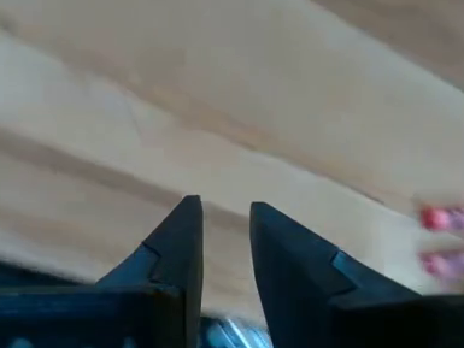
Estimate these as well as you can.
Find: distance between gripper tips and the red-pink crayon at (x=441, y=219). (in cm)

Approx. 10.4 cm.

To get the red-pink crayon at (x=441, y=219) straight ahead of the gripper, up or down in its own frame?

Down.

